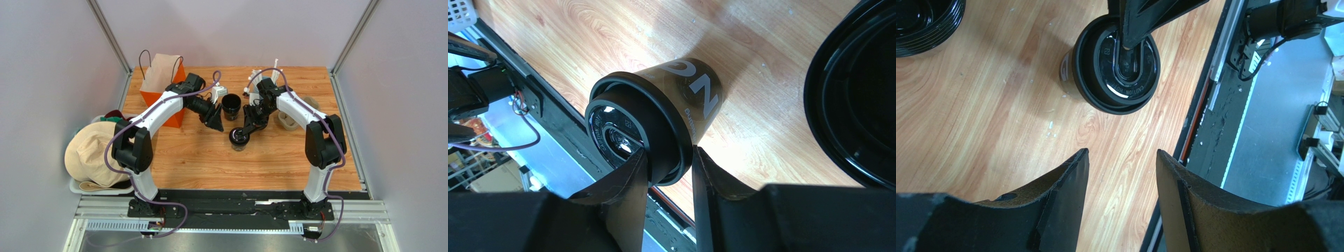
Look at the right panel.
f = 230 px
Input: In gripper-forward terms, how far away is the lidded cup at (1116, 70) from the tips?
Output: ~7.7 centimetres
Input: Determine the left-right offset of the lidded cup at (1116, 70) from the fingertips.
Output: left: 0.6 centimetres
